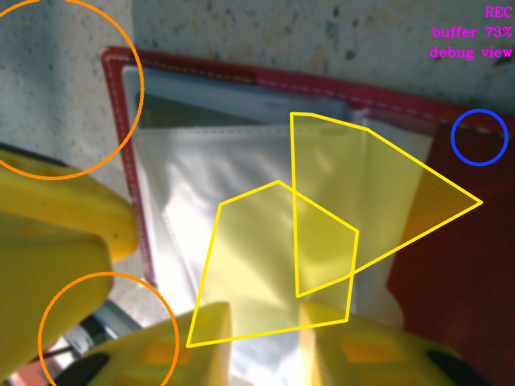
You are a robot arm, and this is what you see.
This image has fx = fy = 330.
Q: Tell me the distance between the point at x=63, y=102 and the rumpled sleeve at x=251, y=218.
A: around 12.1 centimeters
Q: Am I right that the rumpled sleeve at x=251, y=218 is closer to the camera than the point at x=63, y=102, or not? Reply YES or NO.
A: YES
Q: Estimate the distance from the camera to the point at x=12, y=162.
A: around 10.3 centimeters
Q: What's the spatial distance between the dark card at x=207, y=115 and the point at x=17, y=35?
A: around 13.2 centimeters
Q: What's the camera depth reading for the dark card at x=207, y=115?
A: around 8.7 centimeters
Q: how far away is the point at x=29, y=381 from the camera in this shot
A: around 53.2 centimeters
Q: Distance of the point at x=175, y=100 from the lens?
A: around 9.4 centimeters
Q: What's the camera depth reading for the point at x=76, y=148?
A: around 16.4 centimeters
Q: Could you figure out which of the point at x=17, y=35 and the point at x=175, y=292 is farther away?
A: the point at x=17, y=35
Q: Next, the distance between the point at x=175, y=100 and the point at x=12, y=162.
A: around 5.7 centimeters
